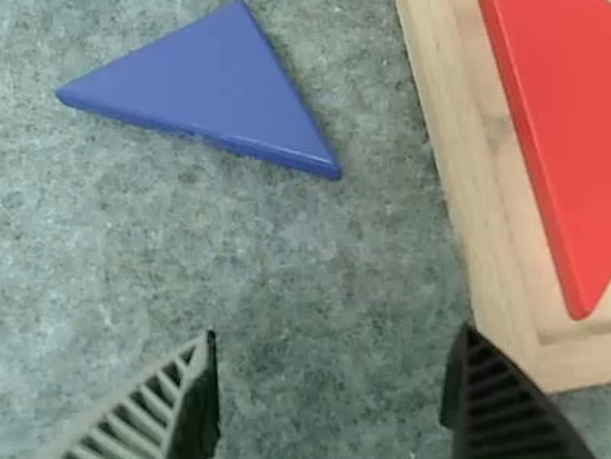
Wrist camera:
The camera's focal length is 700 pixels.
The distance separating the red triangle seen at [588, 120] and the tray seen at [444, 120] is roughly 2.8 centimeters.
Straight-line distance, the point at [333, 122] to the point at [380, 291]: 3.4 centimeters.
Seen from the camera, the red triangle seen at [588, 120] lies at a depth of 13.2 centimeters.
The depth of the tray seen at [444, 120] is 12.7 centimeters.
